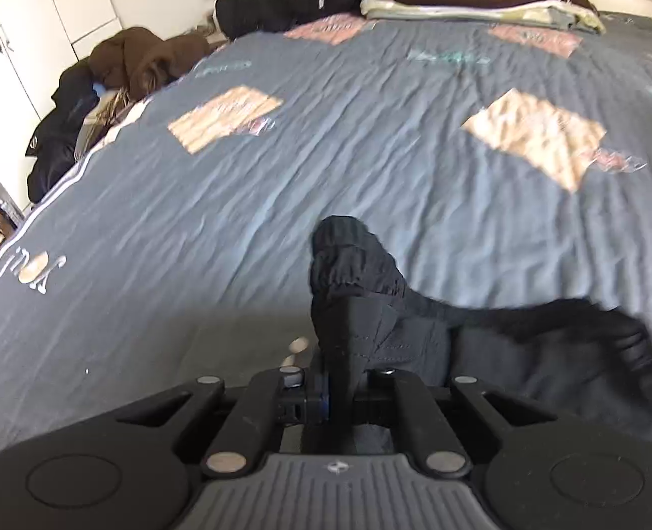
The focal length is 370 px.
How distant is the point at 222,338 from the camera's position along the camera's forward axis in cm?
33.1

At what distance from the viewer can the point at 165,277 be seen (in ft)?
1.281

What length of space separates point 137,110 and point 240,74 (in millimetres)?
267

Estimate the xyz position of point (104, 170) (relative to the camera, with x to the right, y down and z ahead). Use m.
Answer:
(-0.424, -0.179, 0.608)

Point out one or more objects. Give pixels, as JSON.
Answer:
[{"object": "black garment", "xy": [365, 308]}]

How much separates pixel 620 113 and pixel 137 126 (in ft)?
3.124

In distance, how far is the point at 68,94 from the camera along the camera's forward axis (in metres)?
0.922

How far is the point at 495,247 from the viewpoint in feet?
1.126

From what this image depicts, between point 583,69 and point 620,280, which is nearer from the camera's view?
point 620,280

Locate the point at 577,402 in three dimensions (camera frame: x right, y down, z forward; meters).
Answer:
(0.177, 0.097, 0.208)

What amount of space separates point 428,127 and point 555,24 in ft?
2.345

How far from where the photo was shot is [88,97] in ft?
3.000

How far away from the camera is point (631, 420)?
0.180m

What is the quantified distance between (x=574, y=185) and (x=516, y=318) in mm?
240

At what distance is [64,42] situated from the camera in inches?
55.65

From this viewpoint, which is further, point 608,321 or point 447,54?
point 447,54

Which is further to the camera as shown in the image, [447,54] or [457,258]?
[447,54]

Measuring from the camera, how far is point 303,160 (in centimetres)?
49.1
